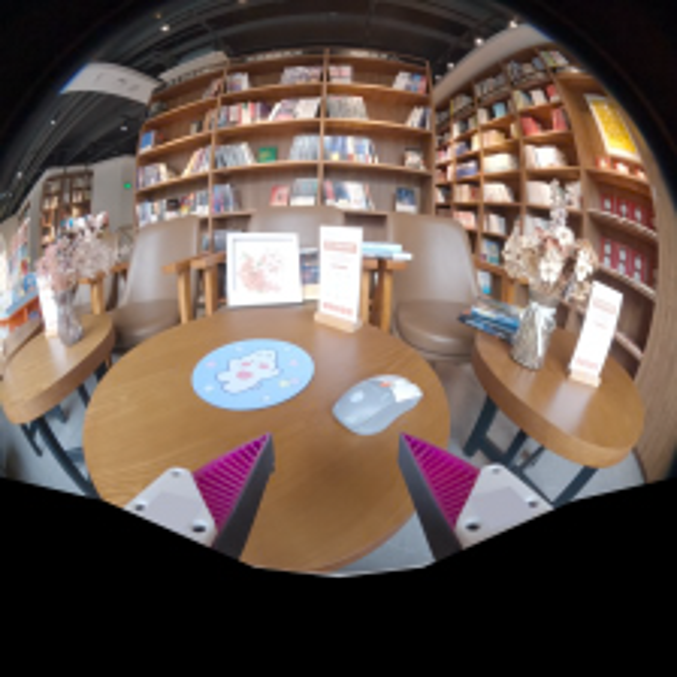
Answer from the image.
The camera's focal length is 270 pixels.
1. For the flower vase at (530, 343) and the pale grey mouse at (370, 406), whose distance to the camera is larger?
The flower vase.
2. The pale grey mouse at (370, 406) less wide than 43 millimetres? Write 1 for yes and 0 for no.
0
